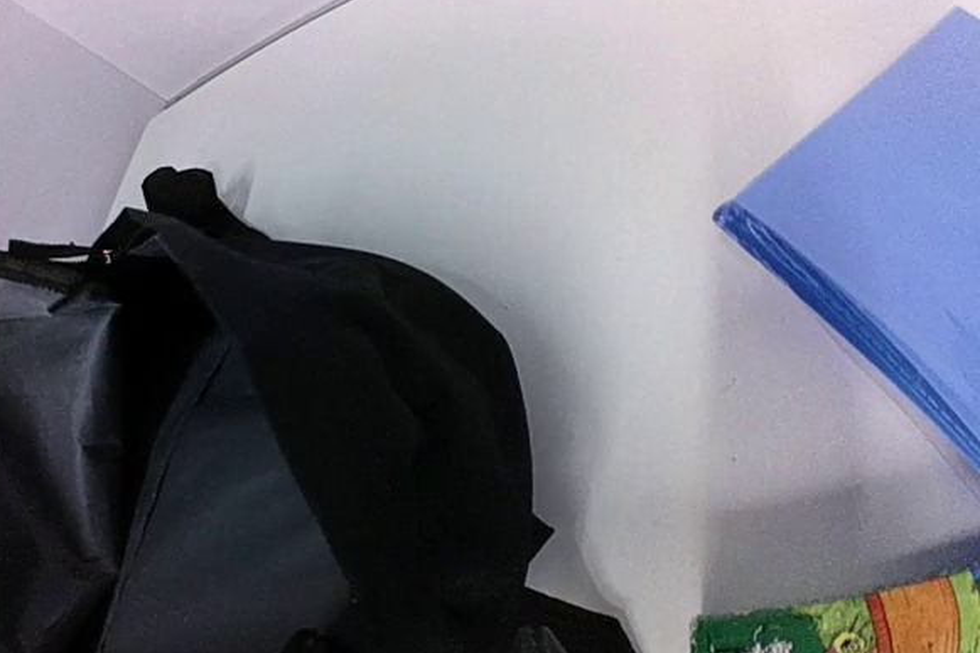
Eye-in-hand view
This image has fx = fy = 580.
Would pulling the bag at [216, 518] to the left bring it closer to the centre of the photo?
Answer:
no
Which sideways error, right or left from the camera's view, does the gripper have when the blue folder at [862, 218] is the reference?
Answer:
left
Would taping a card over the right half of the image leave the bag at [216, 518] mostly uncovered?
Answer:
yes
